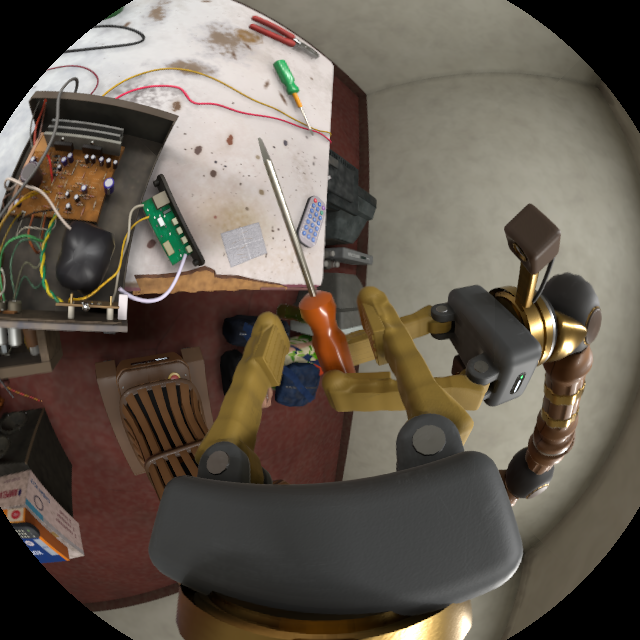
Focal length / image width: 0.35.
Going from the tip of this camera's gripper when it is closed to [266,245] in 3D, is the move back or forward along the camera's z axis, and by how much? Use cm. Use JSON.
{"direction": "forward", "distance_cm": 13.6}

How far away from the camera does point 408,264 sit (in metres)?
1.527

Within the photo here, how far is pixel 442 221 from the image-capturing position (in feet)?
4.293

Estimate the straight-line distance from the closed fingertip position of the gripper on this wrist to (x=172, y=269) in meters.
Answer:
0.166

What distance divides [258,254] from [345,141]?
188.9 cm

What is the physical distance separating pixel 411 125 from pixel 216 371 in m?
2.313

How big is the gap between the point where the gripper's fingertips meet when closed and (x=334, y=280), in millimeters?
1083

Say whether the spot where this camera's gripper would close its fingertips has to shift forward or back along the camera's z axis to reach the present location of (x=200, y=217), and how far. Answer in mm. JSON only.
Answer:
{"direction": "forward", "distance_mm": 62}

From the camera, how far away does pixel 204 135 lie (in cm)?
16.9

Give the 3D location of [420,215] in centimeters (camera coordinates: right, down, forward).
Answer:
(74.1, -77.0, 140.7)

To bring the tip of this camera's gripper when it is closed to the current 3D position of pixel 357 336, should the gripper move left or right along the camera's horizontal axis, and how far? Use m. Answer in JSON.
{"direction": "right", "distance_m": 0.026}

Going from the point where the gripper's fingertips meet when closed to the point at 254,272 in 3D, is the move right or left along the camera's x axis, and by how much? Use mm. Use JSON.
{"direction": "left", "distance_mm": 82}

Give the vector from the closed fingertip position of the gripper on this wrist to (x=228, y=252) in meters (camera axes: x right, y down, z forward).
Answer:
(-0.106, -0.078, 0.097)

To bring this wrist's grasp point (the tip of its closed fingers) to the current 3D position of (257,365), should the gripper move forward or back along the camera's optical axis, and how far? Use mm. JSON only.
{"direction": "back", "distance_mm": 32}

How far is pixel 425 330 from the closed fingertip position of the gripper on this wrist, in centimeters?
8.6

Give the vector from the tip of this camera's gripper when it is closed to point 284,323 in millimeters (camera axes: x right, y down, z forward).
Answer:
(-176, 17, 959)

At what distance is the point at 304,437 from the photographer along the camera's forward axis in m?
1.625

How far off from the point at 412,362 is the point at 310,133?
393mm

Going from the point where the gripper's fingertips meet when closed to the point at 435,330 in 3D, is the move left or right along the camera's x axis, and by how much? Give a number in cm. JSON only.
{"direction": "right", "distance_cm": 8.8}

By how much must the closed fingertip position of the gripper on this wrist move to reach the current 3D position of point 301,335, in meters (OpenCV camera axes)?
(-0.112, 0.093, 1.205)
